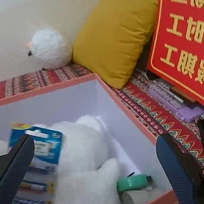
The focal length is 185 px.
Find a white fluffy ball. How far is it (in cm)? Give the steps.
Location: (48, 48)
Endpoints: (38, 62), (61, 35)
Span in the image = √((61 − 38)² + (62 − 35)²) = 35 px
True span ≈ 16.1 cm
Distance = focal length × true span ÷ span in the image = 185 × 16.1 ÷ 35 = 85.1 cm
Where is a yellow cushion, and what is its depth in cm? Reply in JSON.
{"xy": [113, 37], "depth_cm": 69.3}
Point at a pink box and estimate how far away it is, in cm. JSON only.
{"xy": [141, 133], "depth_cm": 30.5}
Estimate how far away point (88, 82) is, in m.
0.457
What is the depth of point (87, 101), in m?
0.469
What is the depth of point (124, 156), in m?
0.368
